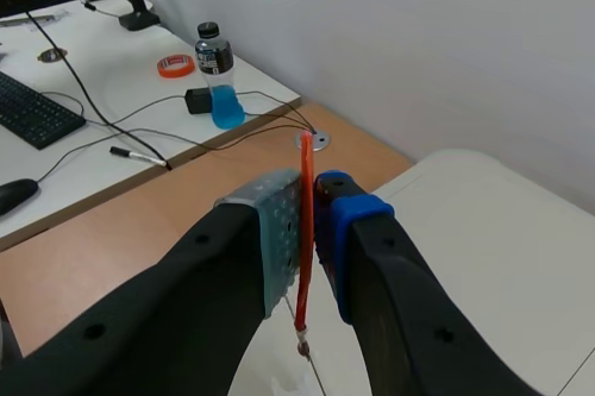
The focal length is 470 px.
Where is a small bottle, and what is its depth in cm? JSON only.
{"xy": [213, 49], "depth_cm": 87.8}
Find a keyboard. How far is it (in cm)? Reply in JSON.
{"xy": [18, 107], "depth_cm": 103.1}
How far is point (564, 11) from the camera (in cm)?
56.1
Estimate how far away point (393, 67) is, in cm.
83.2
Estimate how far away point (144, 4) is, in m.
1.400
